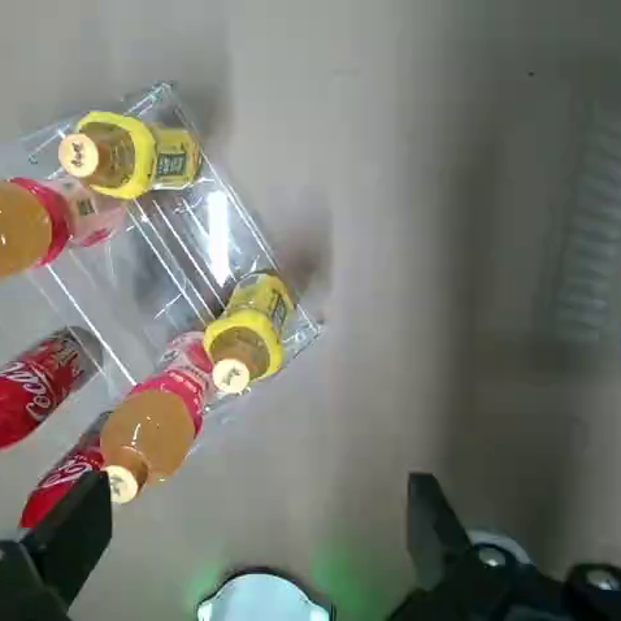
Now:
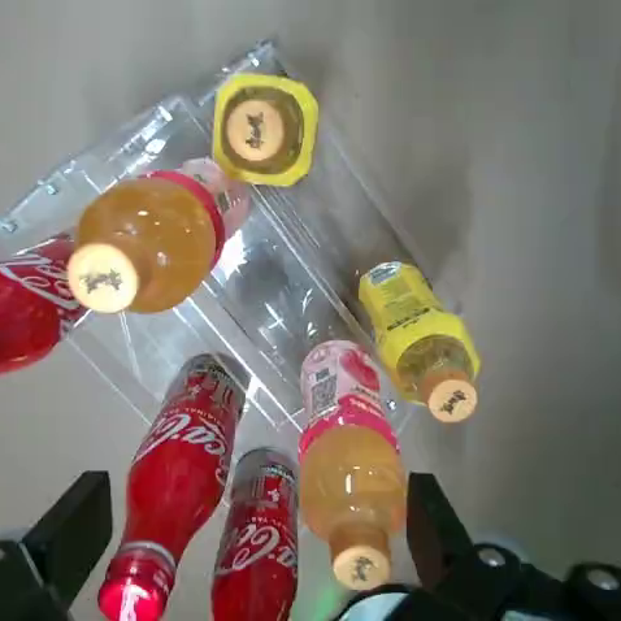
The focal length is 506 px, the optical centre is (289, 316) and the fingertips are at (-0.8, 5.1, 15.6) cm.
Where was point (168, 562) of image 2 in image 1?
out of view
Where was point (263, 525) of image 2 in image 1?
[81, 461]
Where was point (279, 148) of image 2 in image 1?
[96, 169]
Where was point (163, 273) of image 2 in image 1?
out of view
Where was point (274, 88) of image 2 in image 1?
[114, 125]
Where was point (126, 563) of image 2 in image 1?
out of view
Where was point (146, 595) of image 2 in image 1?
out of view
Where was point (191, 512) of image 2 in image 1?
out of view
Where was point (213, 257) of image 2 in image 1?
[49, 247]
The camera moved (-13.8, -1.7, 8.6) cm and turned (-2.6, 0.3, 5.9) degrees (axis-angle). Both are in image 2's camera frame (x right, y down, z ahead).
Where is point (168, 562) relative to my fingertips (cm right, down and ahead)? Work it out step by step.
Match in image 1: out of view, so can't triangulate
Depth by eye ≈ 21.5 cm
Right of the camera ≈ -5.2 cm
Down from the camera ≈ 10.6 cm
Offset = (right, down, depth) − fingertips = (-5.2, 10.6, 21.5) − (-0.8, 5.1, 15.6) = (-4.4, 5.5, 5.9) cm
Between the fingers? no
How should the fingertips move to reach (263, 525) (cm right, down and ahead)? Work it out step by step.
Match in image 1: (81, 461)
Lens distortion: small
With the camera's turn undone = (81, 461) rotated by (2.6, -0.3, -5.9) degrees = (95, 457)
Parallax in x = 95 − 263 = -168 px
Pixels from centre = 95 − 289 = -194 px
Depth = (focal length × move right − pixels from centre × move ahead) / parallax = (506 × (-13.8) − (-194) × 8.6) / (-168) = (-6982.8 − (-1668.4)) / (-168) = -5314.4 / (-168) = 31.6 cm
Right of the camera ≈ -1.7 cm
Down from the camera ≈ 13.2 cm
Offset = (right, down, depth) − fingertips = (-1.7, 13.2, 31.6) − (-0.8, 5.1, 15.6) = (-0.9, 8.1, 16.0) cm
Between the fingers? no
